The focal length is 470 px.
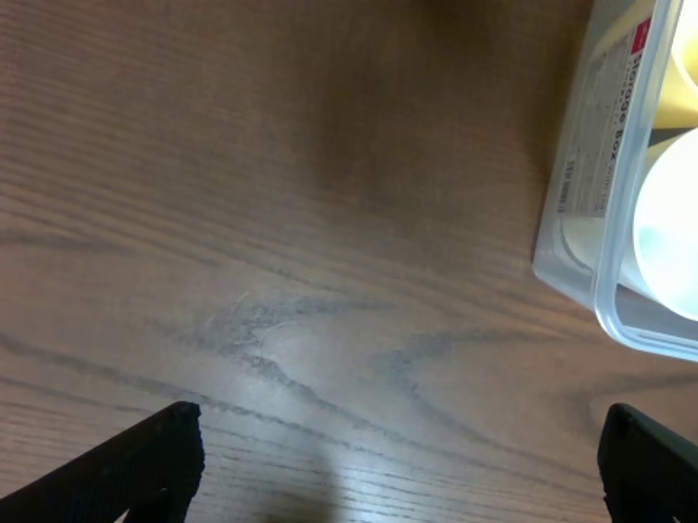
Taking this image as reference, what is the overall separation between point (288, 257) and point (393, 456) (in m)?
0.129

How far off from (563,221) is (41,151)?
257 mm

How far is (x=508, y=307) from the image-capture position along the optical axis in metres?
0.262

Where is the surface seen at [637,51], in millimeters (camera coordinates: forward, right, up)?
(155, 100, 73)

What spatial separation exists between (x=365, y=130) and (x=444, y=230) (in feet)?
0.223

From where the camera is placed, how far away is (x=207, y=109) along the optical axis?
24.9 centimetres

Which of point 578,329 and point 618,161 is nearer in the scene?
point 618,161

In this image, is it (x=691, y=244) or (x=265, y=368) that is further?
(x=265, y=368)

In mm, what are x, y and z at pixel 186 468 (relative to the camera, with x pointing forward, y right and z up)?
(93, -31, -40)

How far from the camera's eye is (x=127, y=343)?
26.2 centimetres

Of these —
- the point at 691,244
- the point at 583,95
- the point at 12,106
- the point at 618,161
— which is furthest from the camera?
the point at 12,106

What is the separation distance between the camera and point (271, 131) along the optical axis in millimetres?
251

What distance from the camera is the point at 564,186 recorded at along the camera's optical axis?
0.217 metres

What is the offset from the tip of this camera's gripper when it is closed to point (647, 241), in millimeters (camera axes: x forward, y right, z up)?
(77, 106, 42)

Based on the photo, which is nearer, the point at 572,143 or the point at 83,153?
the point at 572,143

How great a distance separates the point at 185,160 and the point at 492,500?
259mm

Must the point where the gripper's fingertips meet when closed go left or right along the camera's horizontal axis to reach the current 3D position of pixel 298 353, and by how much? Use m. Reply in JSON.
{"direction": "left", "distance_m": 0.035}

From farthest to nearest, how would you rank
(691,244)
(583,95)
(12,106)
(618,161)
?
(12,106), (583,95), (691,244), (618,161)

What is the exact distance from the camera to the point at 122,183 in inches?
9.96

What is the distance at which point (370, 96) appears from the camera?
0.817ft

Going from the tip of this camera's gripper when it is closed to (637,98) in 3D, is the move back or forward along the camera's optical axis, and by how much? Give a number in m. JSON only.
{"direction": "forward", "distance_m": 0.054}

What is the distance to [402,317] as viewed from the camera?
0.262m

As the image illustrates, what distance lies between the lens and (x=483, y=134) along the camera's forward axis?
0.251m

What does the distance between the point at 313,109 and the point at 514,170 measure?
0.113m

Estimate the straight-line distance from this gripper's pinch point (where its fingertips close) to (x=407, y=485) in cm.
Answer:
20.4

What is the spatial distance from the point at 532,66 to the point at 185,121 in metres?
0.185

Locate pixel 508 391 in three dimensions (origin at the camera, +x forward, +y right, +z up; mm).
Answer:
(267, 93, -76)
